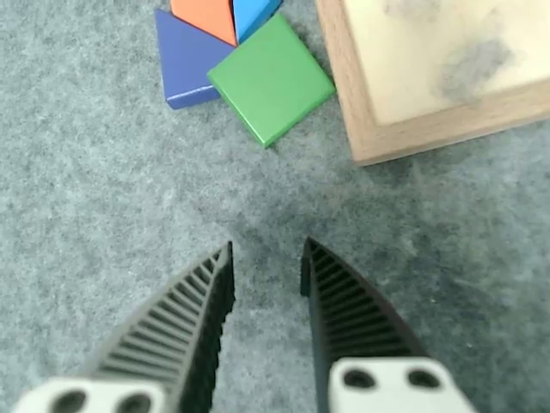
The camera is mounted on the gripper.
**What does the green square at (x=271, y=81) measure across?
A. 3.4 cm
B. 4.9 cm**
A

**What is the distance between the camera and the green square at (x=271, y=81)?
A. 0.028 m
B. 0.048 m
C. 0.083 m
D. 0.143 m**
D

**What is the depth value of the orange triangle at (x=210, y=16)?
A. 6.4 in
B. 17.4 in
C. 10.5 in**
A

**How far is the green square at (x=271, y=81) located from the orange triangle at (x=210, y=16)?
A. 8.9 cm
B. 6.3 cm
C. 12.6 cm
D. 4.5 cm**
D

